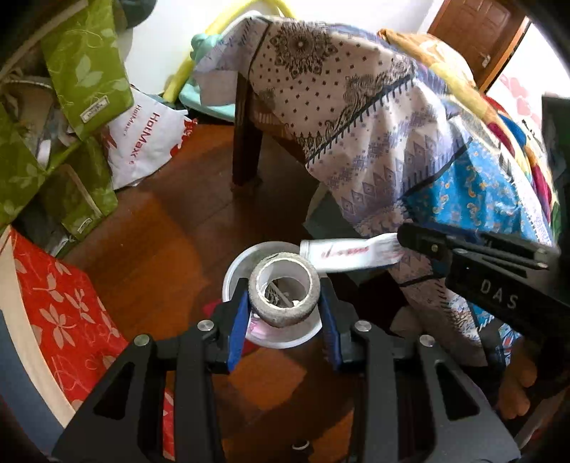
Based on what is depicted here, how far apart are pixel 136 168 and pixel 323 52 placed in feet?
1.952

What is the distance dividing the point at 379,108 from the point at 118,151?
0.658 m

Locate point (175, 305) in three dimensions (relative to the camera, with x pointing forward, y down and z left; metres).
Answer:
(0.459, 0.183, 0.267)

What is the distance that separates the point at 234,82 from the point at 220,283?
1.471ft

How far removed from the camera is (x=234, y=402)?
389 millimetres

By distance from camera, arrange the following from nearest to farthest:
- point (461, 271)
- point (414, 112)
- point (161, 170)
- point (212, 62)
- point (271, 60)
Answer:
point (461, 271) < point (414, 112) < point (271, 60) < point (212, 62) < point (161, 170)

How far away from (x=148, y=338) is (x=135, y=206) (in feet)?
2.054

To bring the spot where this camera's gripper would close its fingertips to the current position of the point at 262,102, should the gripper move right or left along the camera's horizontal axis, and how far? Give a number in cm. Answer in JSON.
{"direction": "left", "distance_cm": 3.8}

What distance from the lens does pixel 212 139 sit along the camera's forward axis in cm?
70.4

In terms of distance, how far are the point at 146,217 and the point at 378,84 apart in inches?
24.38

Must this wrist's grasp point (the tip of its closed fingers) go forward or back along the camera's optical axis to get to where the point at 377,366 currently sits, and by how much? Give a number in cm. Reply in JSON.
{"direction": "back", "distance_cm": 7.6}

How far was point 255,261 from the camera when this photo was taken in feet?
1.301

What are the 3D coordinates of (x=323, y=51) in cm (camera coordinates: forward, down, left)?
(20.4, -22.5, -4.8)

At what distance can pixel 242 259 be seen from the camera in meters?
0.356

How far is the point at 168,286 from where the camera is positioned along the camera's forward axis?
474 mm

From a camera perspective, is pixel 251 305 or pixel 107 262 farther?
pixel 107 262

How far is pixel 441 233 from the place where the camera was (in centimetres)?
11.1

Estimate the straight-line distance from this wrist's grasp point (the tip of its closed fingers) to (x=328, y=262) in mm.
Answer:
36

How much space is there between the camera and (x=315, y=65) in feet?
0.729

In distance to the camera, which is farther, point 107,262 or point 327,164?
point 107,262

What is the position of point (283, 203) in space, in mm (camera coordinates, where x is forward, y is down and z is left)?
(649, -80, 5)

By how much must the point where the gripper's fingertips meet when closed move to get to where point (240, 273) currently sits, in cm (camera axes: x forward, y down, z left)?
(24.1, 4.1, 7.8)

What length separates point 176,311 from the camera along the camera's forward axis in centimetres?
45.4

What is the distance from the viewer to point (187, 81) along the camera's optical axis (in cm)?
64.0

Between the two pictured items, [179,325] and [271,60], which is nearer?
[271,60]

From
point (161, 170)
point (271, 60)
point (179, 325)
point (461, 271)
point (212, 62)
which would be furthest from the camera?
point (161, 170)

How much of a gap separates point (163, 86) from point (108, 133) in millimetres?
362
